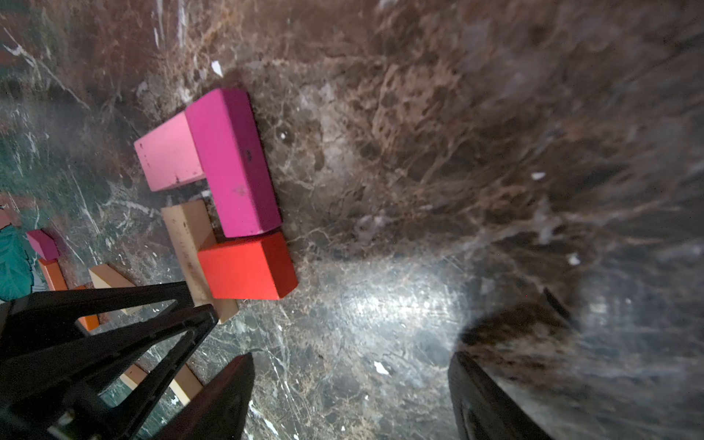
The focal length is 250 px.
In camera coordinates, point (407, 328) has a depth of 10.8cm.
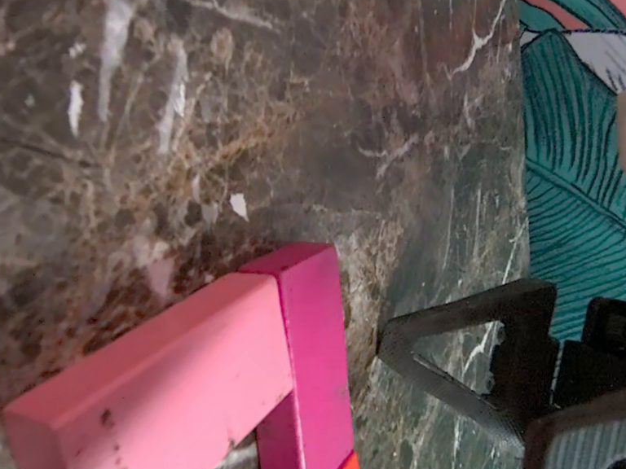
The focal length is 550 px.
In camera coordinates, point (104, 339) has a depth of 10.6cm.
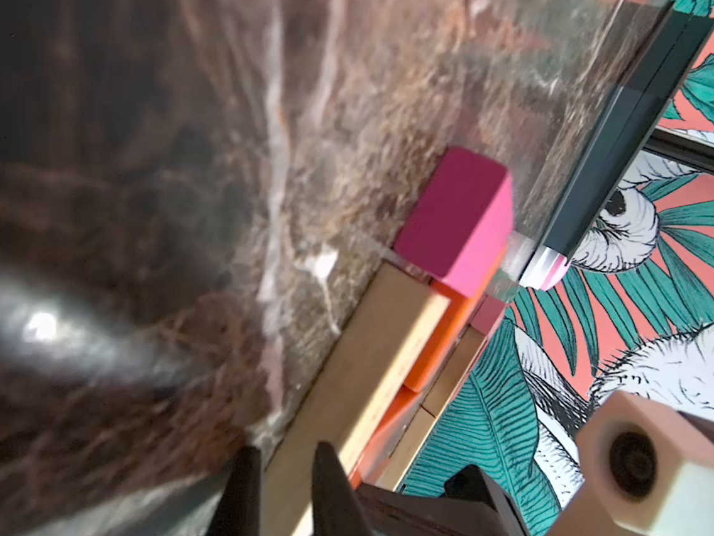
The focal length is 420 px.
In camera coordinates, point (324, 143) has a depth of 6.1cm.
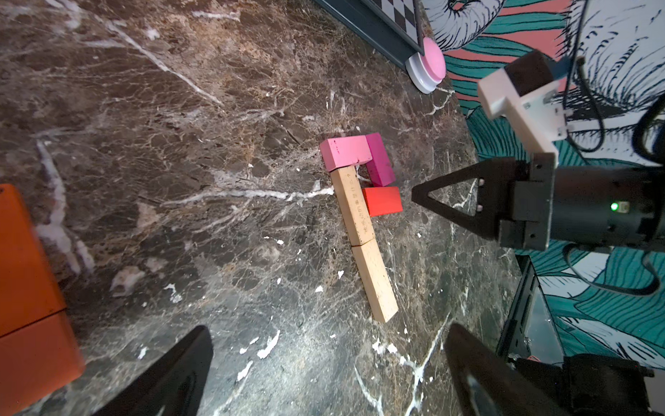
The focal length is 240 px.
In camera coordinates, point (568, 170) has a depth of 18.8cm.
